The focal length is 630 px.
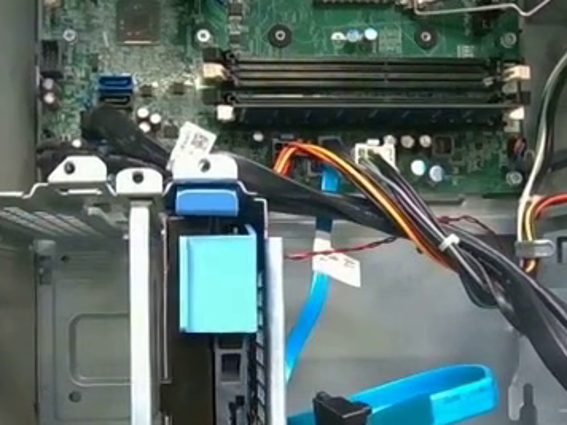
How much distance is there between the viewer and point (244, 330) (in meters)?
0.168

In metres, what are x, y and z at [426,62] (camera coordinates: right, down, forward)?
(0.070, -0.074, 0.329)

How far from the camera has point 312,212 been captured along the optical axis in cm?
26.3

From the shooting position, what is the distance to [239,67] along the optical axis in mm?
311

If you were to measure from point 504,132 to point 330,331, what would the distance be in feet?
0.442

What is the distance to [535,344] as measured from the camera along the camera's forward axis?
0.757ft

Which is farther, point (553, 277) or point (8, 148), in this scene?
point (553, 277)

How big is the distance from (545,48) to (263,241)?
9.63 inches

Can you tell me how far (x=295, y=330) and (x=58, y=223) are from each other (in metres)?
0.105

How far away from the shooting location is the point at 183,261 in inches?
6.52

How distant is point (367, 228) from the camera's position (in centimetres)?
28.0

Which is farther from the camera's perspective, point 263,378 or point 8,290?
point 8,290

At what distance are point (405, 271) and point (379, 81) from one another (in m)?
0.099

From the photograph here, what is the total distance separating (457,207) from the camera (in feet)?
1.105

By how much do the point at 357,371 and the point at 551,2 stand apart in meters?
0.209

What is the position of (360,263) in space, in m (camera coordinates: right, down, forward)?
(0.040, 0.027, 0.337)

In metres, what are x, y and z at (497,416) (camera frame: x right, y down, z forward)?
(0.112, 0.108, 0.338)

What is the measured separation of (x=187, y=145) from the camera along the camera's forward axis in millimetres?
241

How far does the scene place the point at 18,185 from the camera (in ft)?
0.848

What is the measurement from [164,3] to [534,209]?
8.11 inches

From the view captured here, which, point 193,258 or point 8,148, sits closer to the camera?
point 193,258

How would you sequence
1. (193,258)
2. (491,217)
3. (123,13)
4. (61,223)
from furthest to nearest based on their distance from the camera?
1. (491,217)
2. (123,13)
3. (61,223)
4. (193,258)

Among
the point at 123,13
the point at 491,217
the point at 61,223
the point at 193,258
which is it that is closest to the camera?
the point at 193,258
